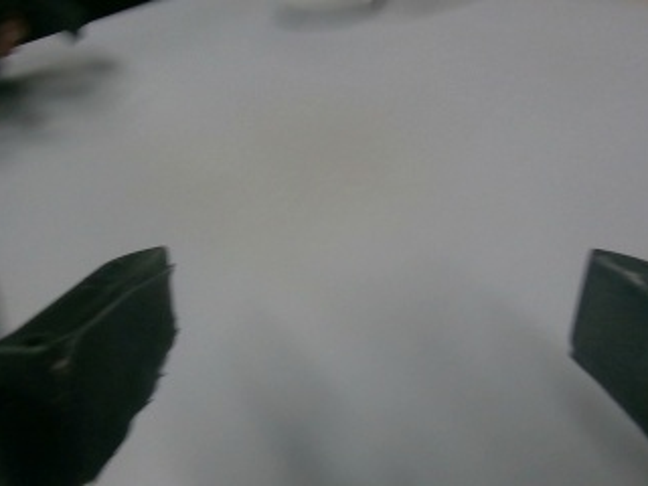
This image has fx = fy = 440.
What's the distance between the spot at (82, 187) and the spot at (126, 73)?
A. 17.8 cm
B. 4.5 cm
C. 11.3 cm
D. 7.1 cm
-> A
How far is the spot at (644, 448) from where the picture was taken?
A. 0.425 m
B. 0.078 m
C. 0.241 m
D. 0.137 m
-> D
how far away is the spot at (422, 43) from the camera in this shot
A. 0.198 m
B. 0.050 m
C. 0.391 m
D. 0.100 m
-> C
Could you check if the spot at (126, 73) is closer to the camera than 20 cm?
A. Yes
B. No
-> B
